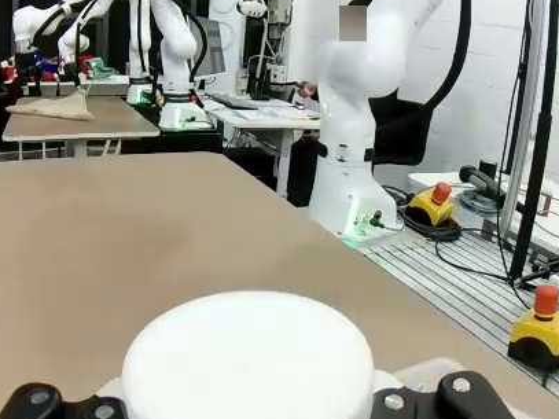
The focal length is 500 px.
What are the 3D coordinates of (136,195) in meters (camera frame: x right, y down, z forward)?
(-0.220, -0.021, 0.743)

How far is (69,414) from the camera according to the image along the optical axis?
10.1 cm

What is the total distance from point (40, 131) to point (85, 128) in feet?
0.592

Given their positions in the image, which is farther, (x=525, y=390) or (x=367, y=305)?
(x=367, y=305)

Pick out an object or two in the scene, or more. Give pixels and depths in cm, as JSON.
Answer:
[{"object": "white cap", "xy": [247, 396], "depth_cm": 8.3}]

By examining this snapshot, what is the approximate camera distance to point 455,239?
105.3 cm

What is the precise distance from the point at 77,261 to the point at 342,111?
1.954 ft

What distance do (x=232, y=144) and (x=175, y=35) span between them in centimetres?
125.5

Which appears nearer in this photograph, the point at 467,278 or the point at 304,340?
the point at 304,340

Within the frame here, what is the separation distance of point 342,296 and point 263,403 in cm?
42.0

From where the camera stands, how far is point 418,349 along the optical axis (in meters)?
0.409

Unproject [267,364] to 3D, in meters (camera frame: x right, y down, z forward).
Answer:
(-0.002, 0.029, 0.091)

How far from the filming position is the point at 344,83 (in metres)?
0.894

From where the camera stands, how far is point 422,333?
436 millimetres

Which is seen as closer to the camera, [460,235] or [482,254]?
[482,254]

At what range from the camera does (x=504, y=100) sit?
108.14 inches

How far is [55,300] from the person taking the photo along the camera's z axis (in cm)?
42.7

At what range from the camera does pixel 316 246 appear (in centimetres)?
61.0
